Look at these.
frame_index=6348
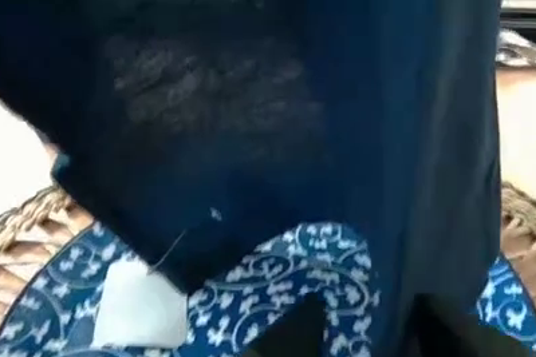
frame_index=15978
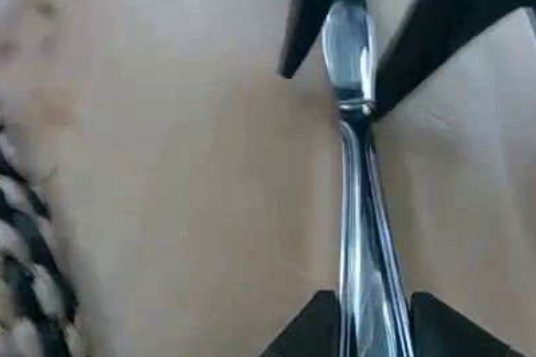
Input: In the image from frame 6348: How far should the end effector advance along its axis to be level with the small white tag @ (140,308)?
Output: Around 7.2 centimetres forward.
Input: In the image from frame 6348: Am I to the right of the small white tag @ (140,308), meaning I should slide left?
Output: Yes
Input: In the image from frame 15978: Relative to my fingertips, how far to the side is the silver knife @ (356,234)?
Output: 0.4 centimetres left or so.
